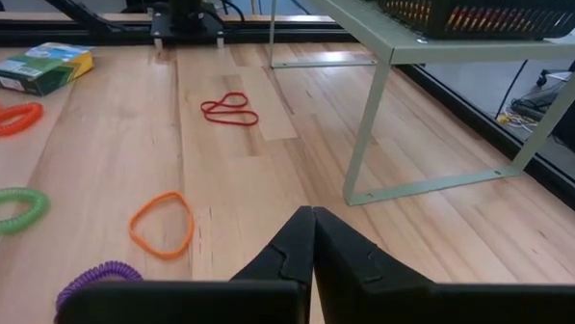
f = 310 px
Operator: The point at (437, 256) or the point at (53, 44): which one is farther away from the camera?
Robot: The point at (53, 44)
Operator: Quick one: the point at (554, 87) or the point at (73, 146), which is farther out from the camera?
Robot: The point at (554, 87)
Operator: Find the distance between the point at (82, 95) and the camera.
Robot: 40.8 centimetres
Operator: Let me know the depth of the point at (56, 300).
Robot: 20.9 centimetres
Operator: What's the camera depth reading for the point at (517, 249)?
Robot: 27.9 centimetres
